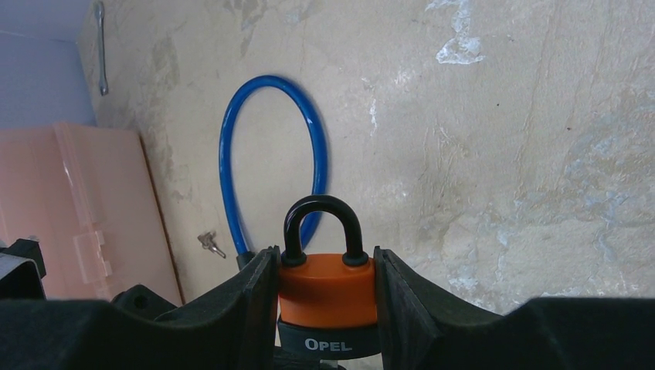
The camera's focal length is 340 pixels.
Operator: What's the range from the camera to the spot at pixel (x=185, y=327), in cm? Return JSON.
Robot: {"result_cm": 5.0}
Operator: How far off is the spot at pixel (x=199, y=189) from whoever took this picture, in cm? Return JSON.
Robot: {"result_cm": 48.3}
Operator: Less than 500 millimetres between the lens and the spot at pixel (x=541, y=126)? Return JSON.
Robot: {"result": true}
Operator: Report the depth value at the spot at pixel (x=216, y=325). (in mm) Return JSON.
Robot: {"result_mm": 63}
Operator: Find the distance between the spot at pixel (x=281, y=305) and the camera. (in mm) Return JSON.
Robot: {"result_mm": 140}
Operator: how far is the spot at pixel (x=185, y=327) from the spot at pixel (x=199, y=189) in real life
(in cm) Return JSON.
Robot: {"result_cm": 46.6}
